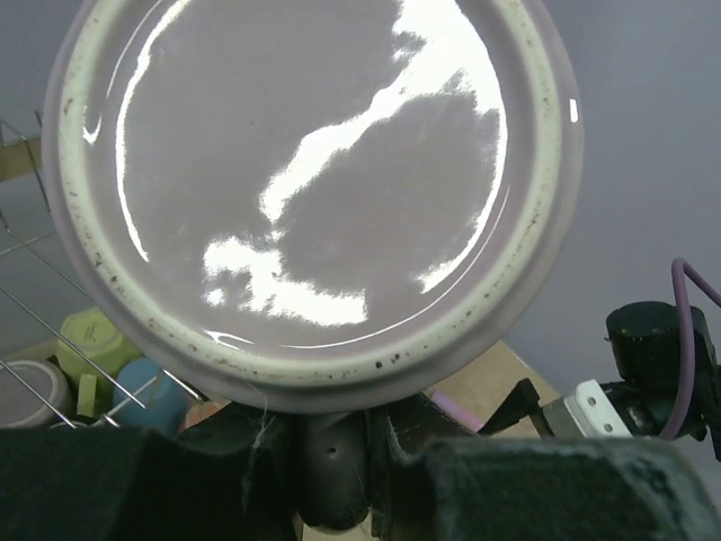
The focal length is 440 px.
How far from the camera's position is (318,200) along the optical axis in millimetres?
80

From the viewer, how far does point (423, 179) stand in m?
0.08

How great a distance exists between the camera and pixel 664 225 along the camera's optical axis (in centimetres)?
63.4

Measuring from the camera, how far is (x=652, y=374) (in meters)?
0.36

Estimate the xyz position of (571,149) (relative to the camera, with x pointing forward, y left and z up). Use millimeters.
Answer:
(79, -37, 23)

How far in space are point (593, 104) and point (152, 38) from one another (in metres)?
0.71

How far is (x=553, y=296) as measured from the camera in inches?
31.10

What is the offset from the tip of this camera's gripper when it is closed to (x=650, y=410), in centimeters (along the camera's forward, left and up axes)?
(21.4, -24.6, -8.9)

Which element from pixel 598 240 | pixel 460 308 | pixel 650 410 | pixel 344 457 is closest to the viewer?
pixel 344 457

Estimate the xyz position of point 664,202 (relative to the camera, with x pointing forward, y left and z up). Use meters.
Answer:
(0.624, -0.429, 0.104)

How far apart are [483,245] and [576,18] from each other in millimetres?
712

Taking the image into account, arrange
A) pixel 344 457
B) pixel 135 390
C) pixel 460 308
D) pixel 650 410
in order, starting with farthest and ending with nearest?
pixel 135 390 → pixel 650 410 → pixel 460 308 → pixel 344 457

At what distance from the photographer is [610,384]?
39.0cm

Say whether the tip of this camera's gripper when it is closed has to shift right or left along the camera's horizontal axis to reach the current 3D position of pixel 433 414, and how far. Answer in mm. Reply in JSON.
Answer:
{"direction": "right", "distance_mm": 21}

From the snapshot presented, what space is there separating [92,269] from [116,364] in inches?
16.75

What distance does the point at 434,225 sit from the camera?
0.08 m

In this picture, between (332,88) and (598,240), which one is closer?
(332,88)

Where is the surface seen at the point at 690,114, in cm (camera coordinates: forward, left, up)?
(57.1, -42.7, 21.1)

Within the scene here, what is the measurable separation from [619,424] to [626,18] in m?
0.55

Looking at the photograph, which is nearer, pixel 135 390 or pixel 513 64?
pixel 513 64

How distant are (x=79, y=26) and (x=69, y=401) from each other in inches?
18.10

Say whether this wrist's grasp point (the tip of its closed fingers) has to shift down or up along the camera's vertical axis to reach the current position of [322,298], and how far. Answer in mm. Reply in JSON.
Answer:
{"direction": "up", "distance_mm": 21}

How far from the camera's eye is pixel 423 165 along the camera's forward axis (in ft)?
0.26

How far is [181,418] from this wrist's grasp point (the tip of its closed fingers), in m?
0.39

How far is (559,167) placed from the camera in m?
0.08

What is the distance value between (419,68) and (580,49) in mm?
692

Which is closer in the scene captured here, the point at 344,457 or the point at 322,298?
the point at 344,457
